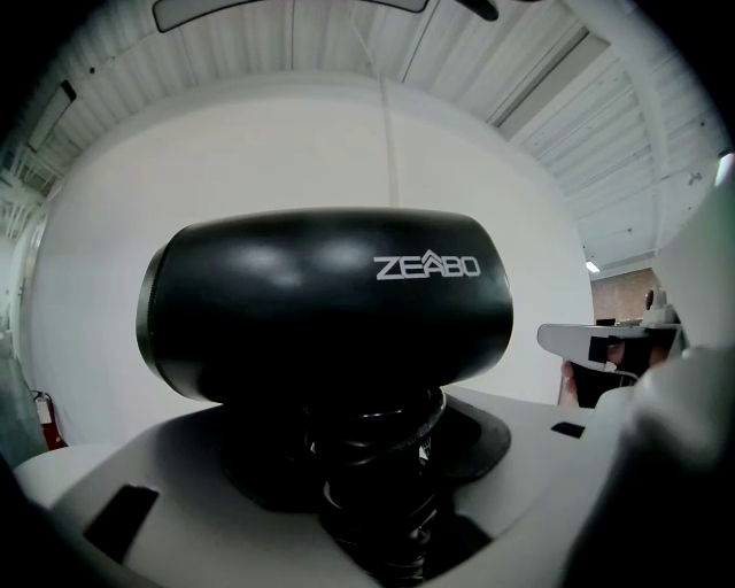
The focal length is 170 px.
the barrel at column 327, row 303 distance from viewpoint (mm)	64
depth of the point at column 517, row 258 (mm)	573
distance camera to the point at column 435, row 164 (mm)	553
Euclidean the barrel at column 327, row 303–the point at column 341, row 141 (mm)	676
farther object (the point at column 320, row 173 | the point at column 480, row 317)	point at column 320, row 173
distance from camera to the point at column 323, row 154 (mm)	455
the point at column 233, row 178 camera depth (mm)	383
3D dist the point at column 323, row 154 to the point at column 435, row 164 (mm)	420
